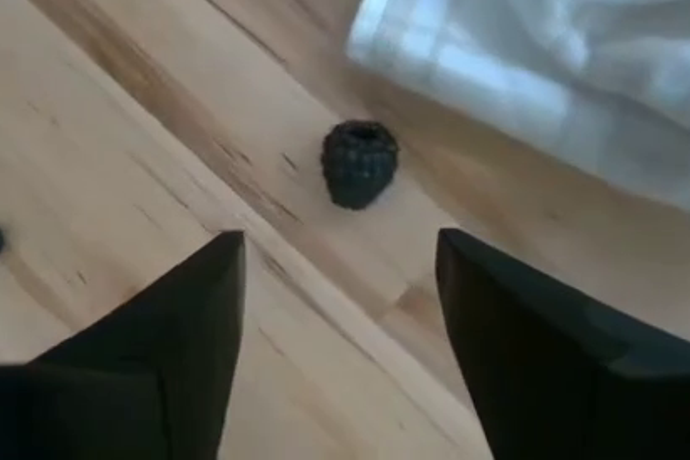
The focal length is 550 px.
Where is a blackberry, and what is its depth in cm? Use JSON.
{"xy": [358, 143], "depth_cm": 15.4}
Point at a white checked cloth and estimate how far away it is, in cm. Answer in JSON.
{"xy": [593, 5], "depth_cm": 13.0}
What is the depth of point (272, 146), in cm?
17.9
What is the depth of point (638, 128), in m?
0.138
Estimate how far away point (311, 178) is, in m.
0.177
